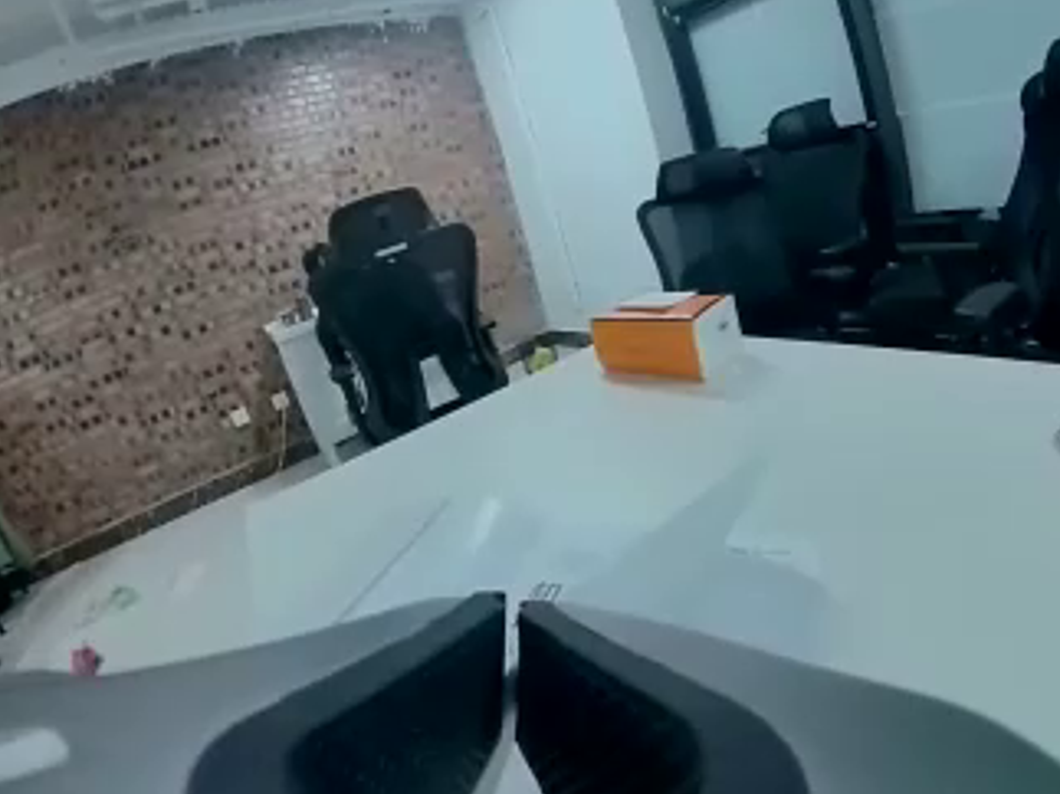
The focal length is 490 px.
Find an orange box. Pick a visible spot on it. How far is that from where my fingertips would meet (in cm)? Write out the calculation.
Where the fingertips would meet: pixel (485, 584), depth ~ 10.7 cm
Orange box: pixel (664, 336), depth ~ 51.3 cm
Forward = object depth - fingertip depth = 51.3 - 10.7 = 40.6 cm
Right of the fingertips ~ 16.4 cm
Down from the fingertips ~ -7.0 cm
Distance = sqrt(forward**2 + right**2 + down**2) = sqrt(40.6**2 + 16.4**2 + (-7.0)**2) = 44.3 cm
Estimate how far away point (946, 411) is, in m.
0.307
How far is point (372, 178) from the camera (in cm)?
283.5
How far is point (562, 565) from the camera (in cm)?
29.8
